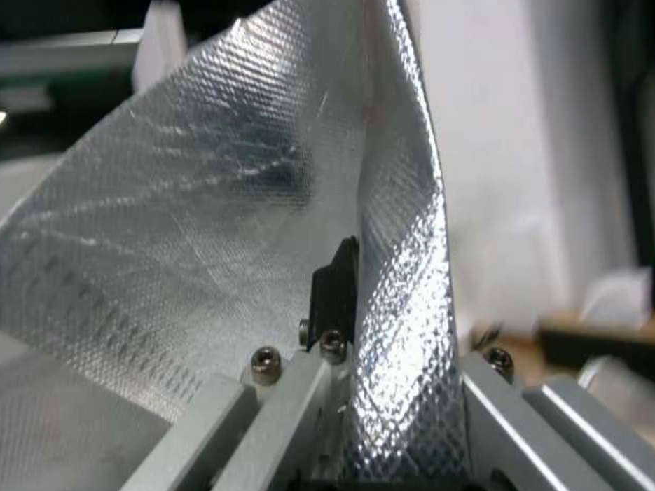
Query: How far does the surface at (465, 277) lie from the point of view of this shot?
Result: Approximately 102.7 centimeters.
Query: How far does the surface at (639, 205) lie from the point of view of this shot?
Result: Approximately 70.1 centimeters.
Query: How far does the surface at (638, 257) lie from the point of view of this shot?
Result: Approximately 71.4 centimeters.
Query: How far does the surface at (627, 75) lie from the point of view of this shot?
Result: Approximately 68.2 centimeters.
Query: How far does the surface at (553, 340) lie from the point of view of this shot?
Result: Approximately 68.1 centimeters.
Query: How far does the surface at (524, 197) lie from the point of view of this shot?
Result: Approximately 79.6 centimeters.
